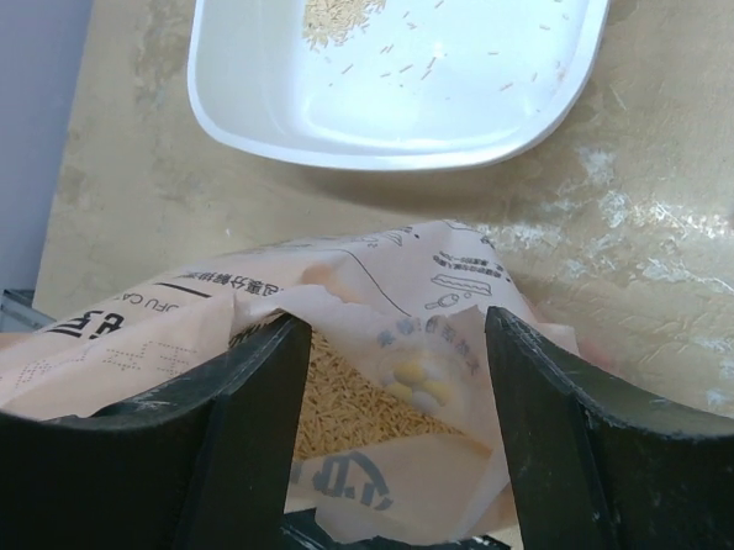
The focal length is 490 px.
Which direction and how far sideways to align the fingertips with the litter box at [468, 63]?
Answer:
4.5 centimeters right
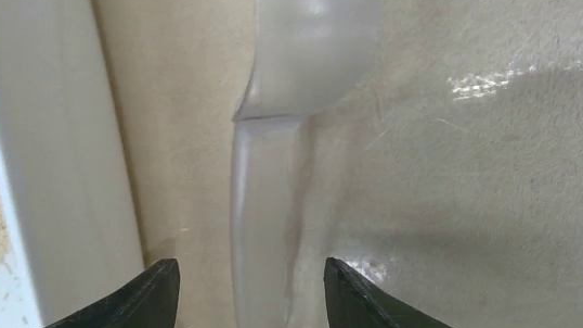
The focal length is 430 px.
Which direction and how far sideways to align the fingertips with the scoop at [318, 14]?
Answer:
2.7 centimeters right
